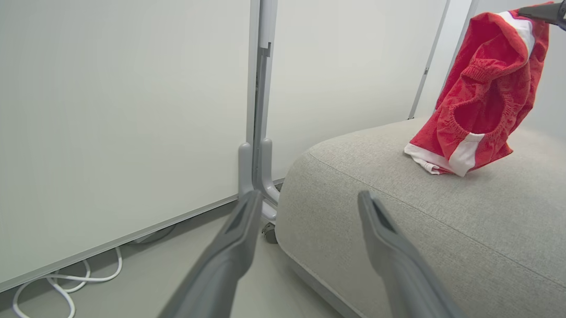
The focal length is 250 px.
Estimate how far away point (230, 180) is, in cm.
72.8
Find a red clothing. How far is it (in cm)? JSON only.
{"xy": [486, 98], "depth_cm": 35.6}
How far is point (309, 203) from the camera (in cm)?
45.4
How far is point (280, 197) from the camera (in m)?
0.537
